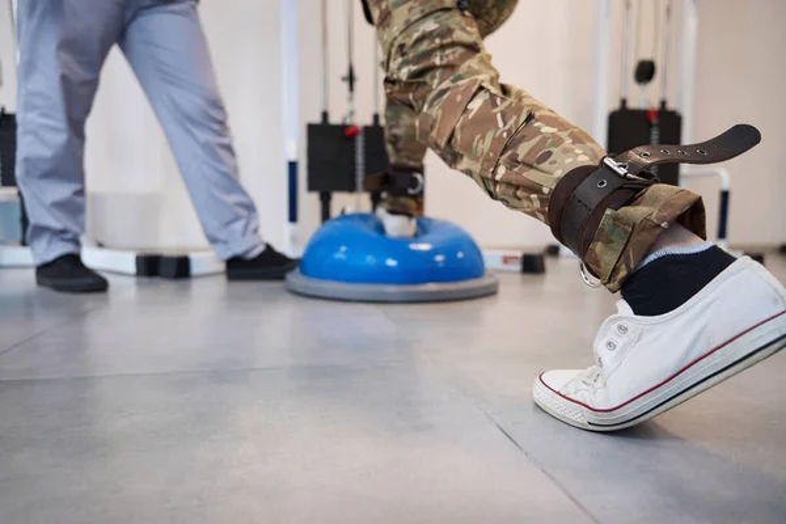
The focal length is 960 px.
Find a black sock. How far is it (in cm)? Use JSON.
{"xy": [672, 280], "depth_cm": 99.1}
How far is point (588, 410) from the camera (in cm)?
106.8
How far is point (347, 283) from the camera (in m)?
2.001
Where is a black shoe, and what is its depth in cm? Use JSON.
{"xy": [70, 275], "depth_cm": 206.3}
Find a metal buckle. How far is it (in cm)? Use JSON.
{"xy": [624, 170], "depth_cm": 101.8}
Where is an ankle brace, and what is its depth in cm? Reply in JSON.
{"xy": [628, 182], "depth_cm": 102.0}
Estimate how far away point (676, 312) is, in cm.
98.2
